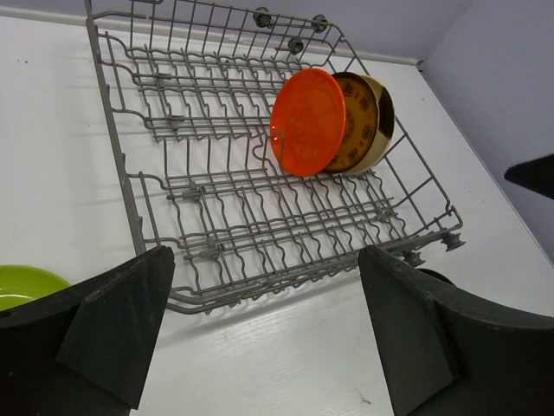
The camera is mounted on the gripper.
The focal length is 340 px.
Q: Can you tell how far the rack at <190, 130> is from the camera? I need it in centimeters. A rough figure will do.
A: 49
Q: The spot at <22, 163> and the spot at <91, 393>: which is further from the camera?
A: spot at <22, 163>
Q: In terms of distance to the camera, which is greater: the spot at <140, 224> or the spot at <158, 243>?
A: spot at <158, 243>
Q: Depth comparison between the spot at <299, 55> and the spot at <340, 165>: which is farther?
A: spot at <299, 55>
Q: How far is the spot at <208, 73> from where the picture was taken? I need it in centimeters. A rough figure will do.
A: 56
Q: Estimate the distance that separates the rack at <190, 130> and the spot at <208, 73>. I need it in centimeters. A rough figure will do.
A: 14
Q: So how far is the spot at <158, 243> from the spot at <22, 163>? I need it in centimeters. A rough figure will do.
A: 18
